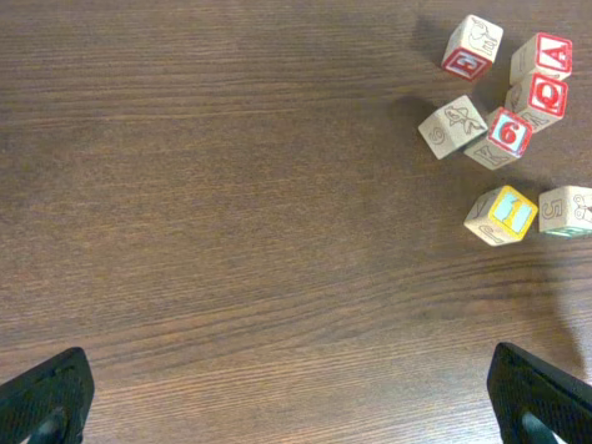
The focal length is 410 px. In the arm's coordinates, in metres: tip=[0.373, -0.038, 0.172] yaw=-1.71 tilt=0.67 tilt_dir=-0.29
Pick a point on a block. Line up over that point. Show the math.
Block: pixel (473, 43)
Spot straight below the gripper: (259, 331)
Offset right in the image ≈ 0.154 m
Offset up in the image ≈ 0.212 m
Image right, in the arm's axes = (cos(yaw), sin(yaw)) = (cos(-1.71), sin(-1.71)) = (-0.139, -0.990)
Image up, in the arm's axes = (-sin(yaw), cos(yaw)) = (0.990, -0.139)
Move = offset right × image right + offset up × image up = 0.154 × (-0.139, -0.990) + 0.212 × (0.990, -0.139) = (0.188, -0.182) m
New position = tip + move = (0.373, -0.038) + (0.188, -0.182) = (0.561, -0.220) m
Length of the move = √(0.188² + (-0.182)²) = 0.262 m
Lined up already (within 0.02 m)? 0.262 ≥ 0.02, so no
